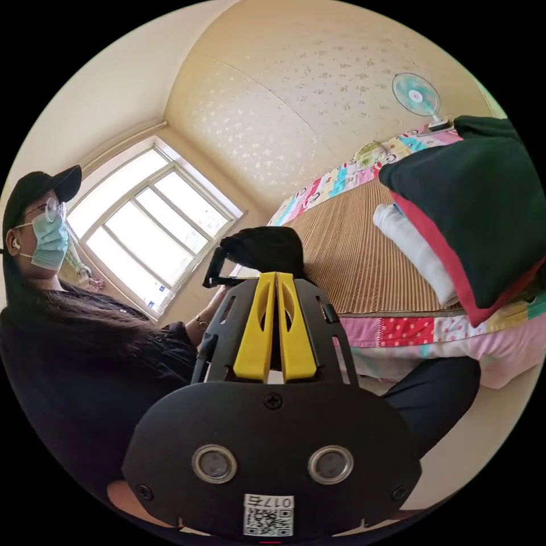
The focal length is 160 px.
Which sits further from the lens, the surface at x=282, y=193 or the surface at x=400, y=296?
the surface at x=282, y=193

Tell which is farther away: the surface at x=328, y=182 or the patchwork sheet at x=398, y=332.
the surface at x=328, y=182

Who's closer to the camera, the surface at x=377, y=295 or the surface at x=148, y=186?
the surface at x=377, y=295

